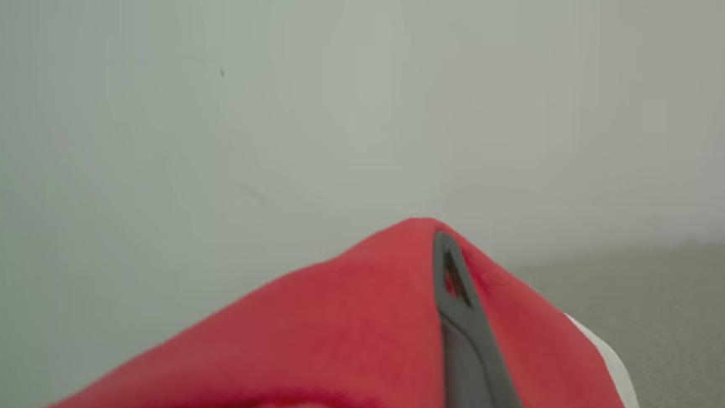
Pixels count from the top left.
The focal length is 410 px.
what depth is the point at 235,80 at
The camera is 53.6 centimeters from the point at 235,80.
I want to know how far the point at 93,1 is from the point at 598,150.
Looks like 71.1 centimeters.
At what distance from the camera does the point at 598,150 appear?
It's 63.2 centimeters away.
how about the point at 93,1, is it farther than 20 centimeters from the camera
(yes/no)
Yes
